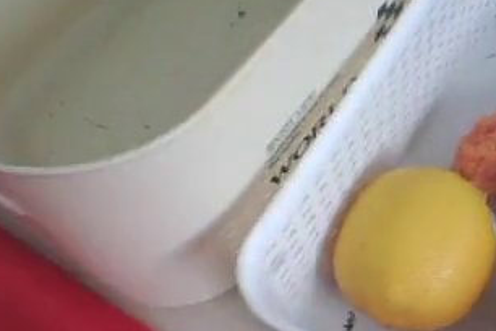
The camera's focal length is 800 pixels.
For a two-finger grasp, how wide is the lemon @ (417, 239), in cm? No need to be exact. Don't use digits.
Six centimetres
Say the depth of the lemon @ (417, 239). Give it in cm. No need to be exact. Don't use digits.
Twenty-eight centimetres
